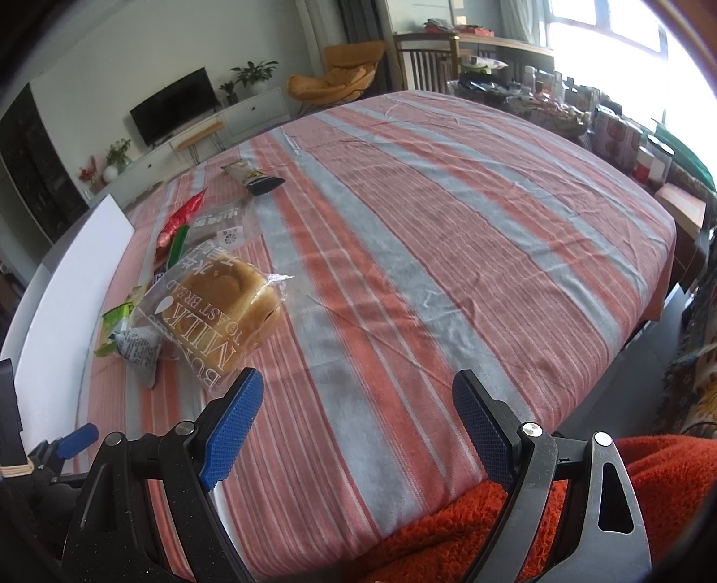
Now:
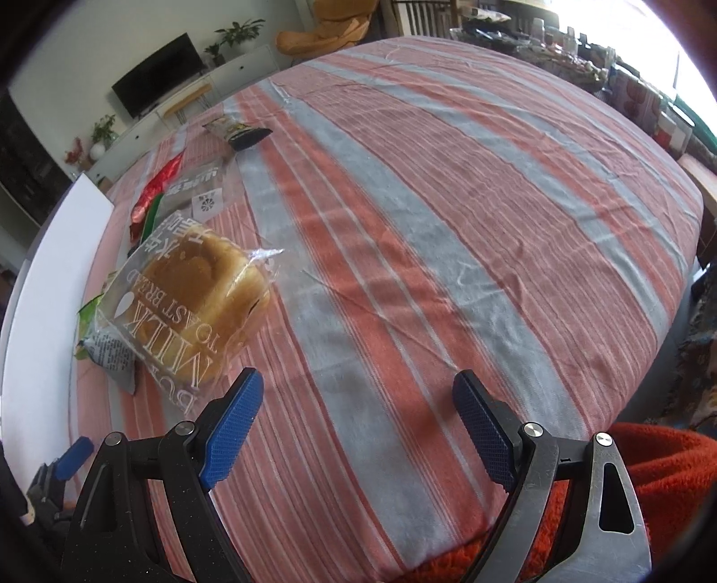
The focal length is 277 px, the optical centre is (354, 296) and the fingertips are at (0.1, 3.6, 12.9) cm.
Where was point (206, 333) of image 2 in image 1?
[233, 329]
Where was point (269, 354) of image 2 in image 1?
[276, 356]
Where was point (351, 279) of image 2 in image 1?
[343, 301]
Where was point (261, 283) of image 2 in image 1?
[275, 299]
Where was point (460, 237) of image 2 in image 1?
[429, 271]
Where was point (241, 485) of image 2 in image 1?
[244, 459]
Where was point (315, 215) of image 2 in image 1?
[318, 253]
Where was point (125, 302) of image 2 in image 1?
[165, 303]
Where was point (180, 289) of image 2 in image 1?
[214, 296]
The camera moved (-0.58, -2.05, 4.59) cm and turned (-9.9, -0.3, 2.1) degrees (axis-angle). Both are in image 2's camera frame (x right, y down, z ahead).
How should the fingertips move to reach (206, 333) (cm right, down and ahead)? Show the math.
Match in image 1: (233, 329)
Lens distortion: noticeable, but triangulation still works here
With the camera's turn undone = (233, 329) rotated by (9.9, 0.3, -2.1) degrees = (236, 285)
Parallax in y = 285 - 333 = -48 px
Pixels from centre = 285 - 296 = -11 px
Depth = (focal length × move down - pixels from centre × move ahead) / parallax = (277 × (-2.05) - (-11) × 4.59) / (-48) = (-567.85 - (-50.49)) / (-48) = -517.36 / (-48) = 10.8 cm
Right of the camera ≈ -6.5 cm
Down from the camera ≈ 1.6 cm
Offset = (right, down, depth) - fingertips = (-6.5, 1.6, 10.8) - (0.1, 3.6, 12.9) = (-6.6, -2.0, -2.1) cm
Between the fingers? no
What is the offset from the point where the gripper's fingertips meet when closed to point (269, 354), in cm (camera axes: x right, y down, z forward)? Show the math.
Match in image 1: (276, 356)
Lens distortion: small
With the camera's turn undone = (276, 356) rotated by (9.9, 0.3, -2.1) degrees = (281, 310)
Parallax in y = 310 - 354 = -44 px
Pixels from centre = 310 - 296 = 14 px
Depth = (focal length × move down - pixels from centre × move ahead) / parallax = (277 × (-2.05) - 14 × 4.59) / (-44) = (-567.85 - 64.26) / (-44) = -632.11 / (-44) = 14.4 cm
Right of the camera ≈ -4.7 cm
Down from the camera ≈ 3.2 cm
Offset = (right, down, depth) - fingertips = (-4.7, 3.2, 14.4) - (0.1, 3.6, 12.9) = (-4.8, -0.4, 1.5) cm
Between the fingers? no
